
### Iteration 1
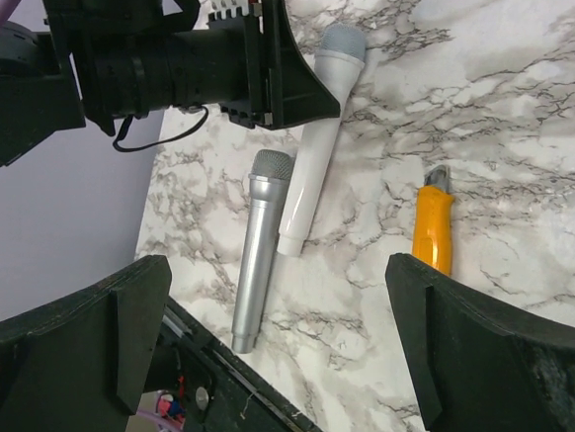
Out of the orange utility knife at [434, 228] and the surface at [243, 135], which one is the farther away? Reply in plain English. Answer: The more distant is the surface at [243, 135].
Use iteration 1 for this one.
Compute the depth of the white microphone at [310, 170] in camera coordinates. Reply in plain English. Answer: Roughly 394mm from the viewpoint.

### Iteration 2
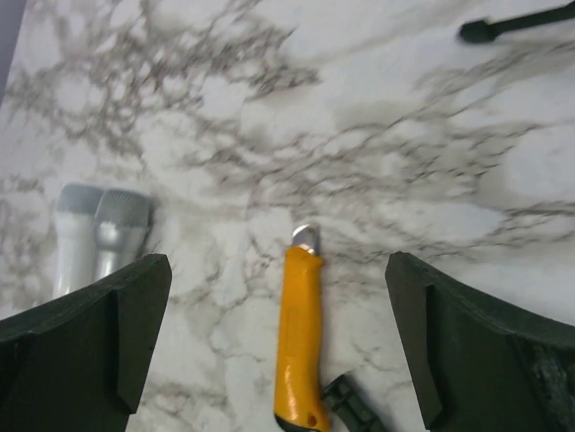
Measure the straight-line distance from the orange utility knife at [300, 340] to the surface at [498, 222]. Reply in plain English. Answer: Just about 143mm.
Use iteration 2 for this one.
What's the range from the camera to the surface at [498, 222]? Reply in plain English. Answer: Close to 223mm.
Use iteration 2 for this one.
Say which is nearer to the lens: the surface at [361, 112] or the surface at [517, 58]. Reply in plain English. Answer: the surface at [517, 58]
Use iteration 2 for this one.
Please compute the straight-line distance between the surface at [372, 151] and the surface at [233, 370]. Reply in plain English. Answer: Best guess: 199mm.
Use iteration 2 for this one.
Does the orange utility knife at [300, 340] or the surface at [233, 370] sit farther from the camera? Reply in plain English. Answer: The surface at [233, 370], I'd say.
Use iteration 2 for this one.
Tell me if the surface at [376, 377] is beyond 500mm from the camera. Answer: Nope.
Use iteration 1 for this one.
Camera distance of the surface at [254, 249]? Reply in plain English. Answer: 434mm from the camera.
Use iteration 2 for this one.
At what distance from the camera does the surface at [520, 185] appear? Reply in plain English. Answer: Around 219mm.
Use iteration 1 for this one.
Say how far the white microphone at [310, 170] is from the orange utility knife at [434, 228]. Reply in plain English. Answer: ~144mm
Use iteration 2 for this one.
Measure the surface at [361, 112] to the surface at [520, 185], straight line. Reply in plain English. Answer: My estimate is 114mm.
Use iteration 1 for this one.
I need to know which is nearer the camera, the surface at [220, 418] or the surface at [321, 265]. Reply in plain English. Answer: The surface at [321, 265] is closest.
